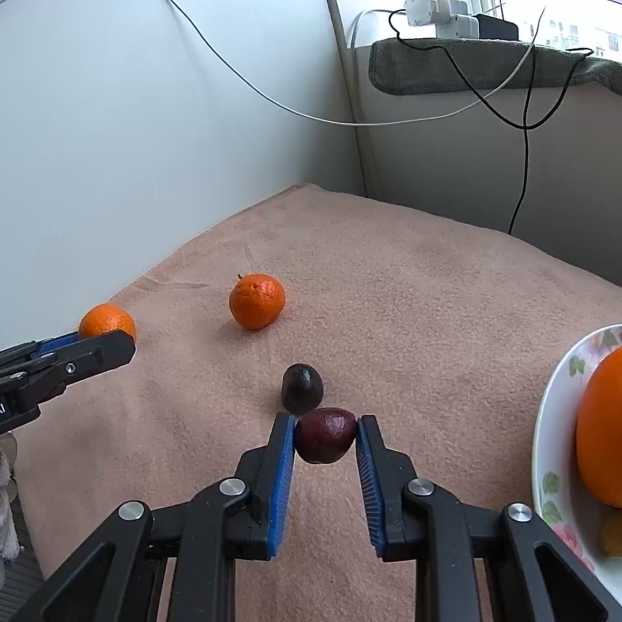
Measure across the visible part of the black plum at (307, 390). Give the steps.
Real span ~ 2.4 cm
Endpoints: (281, 387), (323, 393)
Span in the image = sqrt((323 - 281)**2 + (393 - 387)**2) = 42 px
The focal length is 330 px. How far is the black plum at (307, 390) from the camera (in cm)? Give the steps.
Distance from the camera = focal length * real span / span in the image = 330 * 2.4 / 42 = 18.9 cm
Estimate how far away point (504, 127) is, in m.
0.287
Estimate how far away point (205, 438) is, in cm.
18.3
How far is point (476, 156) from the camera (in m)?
0.342
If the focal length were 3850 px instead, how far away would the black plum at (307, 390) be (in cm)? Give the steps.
Distance from the camera = focal length * real span / span in the image = 3850 * 2.4 / 42 = 220.0 cm
